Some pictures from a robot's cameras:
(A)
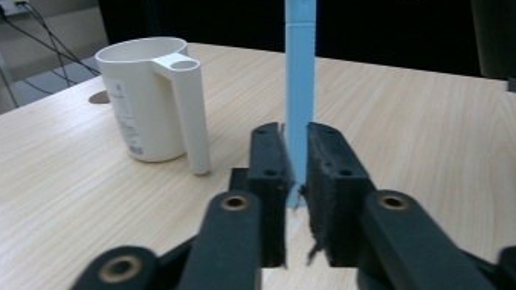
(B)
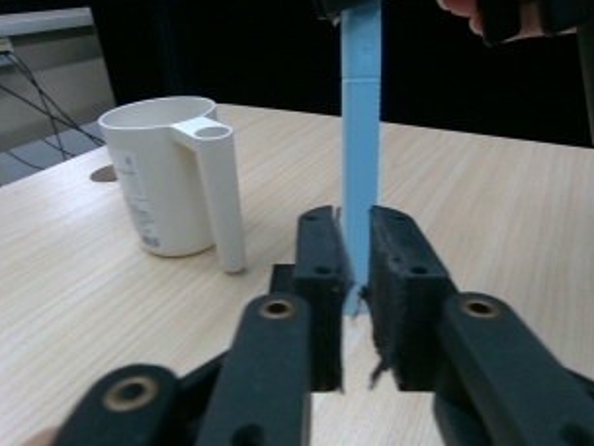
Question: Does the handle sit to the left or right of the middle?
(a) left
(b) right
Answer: (a) left

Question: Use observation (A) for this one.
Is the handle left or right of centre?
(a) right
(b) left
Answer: (b) left

